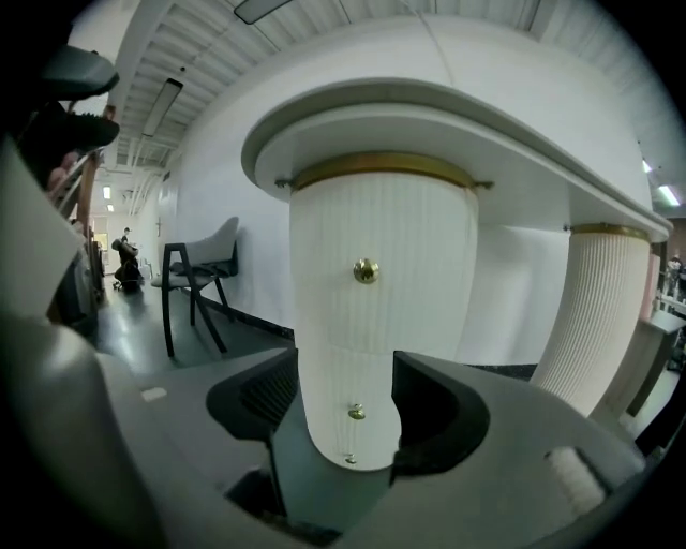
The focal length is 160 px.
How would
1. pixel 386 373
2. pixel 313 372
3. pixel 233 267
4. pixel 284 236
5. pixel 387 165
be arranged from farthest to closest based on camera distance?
pixel 233 267 > pixel 284 236 > pixel 313 372 > pixel 386 373 > pixel 387 165

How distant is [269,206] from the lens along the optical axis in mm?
864

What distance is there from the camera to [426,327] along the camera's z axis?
18.1 cm

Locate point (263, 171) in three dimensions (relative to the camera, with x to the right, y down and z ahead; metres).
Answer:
(-0.124, -0.152, 0.201)

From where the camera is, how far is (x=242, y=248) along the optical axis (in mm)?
993

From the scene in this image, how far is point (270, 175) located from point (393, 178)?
0.19 metres

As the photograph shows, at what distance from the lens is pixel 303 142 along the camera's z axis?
139 millimetres

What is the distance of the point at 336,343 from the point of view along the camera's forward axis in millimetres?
201

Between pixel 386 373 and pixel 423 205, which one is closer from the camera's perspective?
pixel 423 205

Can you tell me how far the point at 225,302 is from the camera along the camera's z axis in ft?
3.51

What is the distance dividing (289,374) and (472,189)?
294 millimetres

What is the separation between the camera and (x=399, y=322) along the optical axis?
0.576ft

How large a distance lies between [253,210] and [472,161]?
43.52 inches

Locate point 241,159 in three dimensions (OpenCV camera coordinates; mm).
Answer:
(-153, -166, 183)

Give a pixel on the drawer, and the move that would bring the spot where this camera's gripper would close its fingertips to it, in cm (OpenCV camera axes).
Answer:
(378,305), offset (4.3, -1.8, 6.8)

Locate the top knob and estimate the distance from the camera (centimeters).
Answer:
(367,270), 16.5 centimeters

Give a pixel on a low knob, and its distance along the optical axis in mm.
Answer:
(355, 413), 214 mm

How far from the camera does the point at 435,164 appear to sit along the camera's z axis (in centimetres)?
15.2

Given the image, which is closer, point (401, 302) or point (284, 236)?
point (401, 302)

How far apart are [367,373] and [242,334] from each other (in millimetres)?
1078
